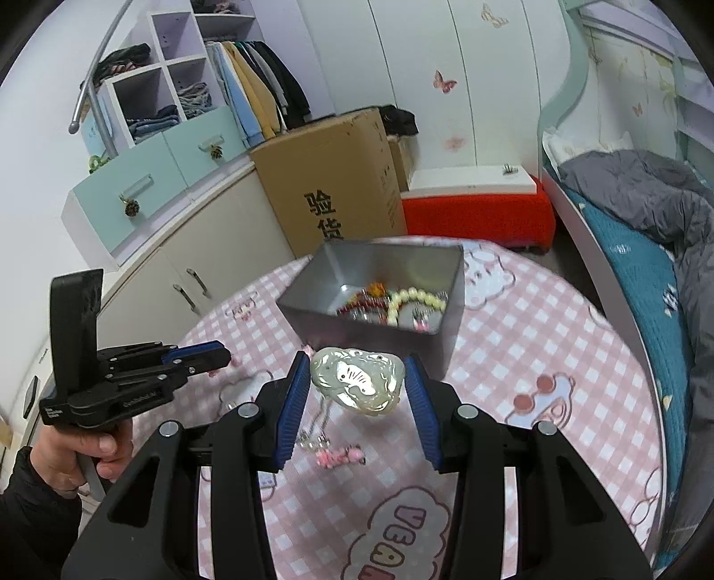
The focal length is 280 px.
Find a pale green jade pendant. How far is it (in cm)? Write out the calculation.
Pixel: (357, 381)
Endpoints: (352, 410), (360, 349)
Apparent size = √((360 - 352)² + (410 - 349)²) = 62 px
Physical size ≈ 2.8 cm
Depth = focal length × physical size / apparent size = 280 × 2.8 / 62 = 12.6 cm
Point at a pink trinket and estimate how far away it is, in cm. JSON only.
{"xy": [341, 454], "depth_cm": 17.9}
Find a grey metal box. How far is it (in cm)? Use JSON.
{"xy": [441, 330], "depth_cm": 16.8}
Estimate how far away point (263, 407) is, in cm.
8.0
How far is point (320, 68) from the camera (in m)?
1.094
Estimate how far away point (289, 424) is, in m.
0.079
